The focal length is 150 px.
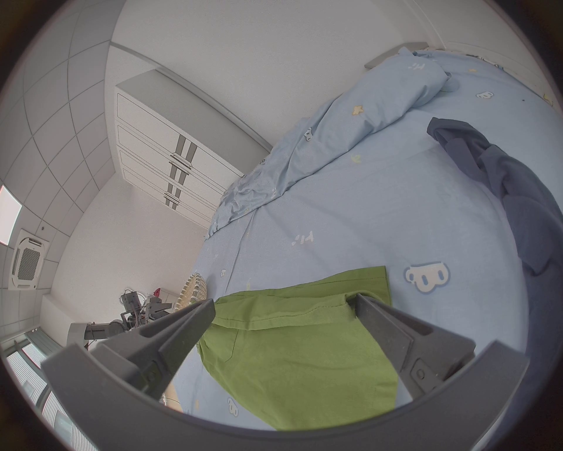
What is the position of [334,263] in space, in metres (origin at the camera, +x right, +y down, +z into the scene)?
(0.087, 0.060, 0.232)

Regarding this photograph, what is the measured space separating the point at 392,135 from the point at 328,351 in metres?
0.418

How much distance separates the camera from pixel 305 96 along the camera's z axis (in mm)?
1021

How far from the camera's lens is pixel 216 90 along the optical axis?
1.063 meters

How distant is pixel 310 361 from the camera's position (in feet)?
0.513

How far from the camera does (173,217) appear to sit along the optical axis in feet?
7.324

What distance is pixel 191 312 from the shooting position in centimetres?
6.6

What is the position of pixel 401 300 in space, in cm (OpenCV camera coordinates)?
(13.7, 8.5, 13.3)

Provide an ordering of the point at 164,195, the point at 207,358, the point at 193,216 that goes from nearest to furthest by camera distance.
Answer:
the point at 207,358 → the point at 164,195 → the point at 193,216

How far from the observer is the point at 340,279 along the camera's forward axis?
0.640ft

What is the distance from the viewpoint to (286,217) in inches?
16.49

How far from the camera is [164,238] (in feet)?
7.952

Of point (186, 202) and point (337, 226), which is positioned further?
point (186, 202)

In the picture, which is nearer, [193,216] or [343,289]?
[343,289]

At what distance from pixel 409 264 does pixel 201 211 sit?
2.229 m

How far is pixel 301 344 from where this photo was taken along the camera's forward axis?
179 millimetres

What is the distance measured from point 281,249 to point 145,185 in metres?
2.434

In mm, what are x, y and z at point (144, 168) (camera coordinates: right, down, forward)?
(-1644, -691, 1386)

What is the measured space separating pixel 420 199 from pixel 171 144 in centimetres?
162.6

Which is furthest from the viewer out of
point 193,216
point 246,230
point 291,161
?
point 193,216

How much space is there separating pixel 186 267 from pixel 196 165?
235.5 cm

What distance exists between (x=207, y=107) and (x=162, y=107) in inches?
17.46
